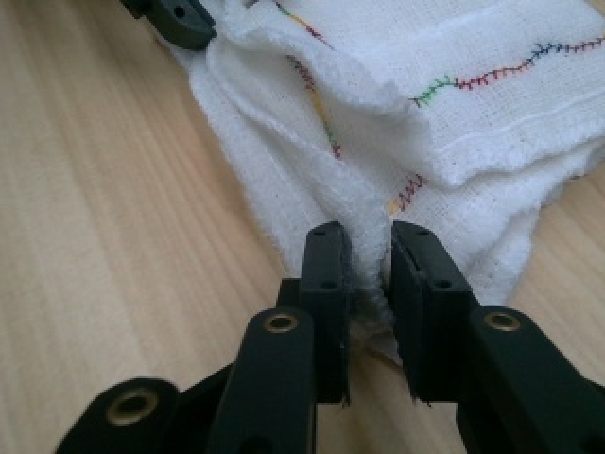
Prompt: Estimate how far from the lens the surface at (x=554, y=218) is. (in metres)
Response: 0.125

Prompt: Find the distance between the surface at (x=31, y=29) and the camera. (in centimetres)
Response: 16.1

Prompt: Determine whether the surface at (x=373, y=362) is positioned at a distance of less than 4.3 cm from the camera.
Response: no

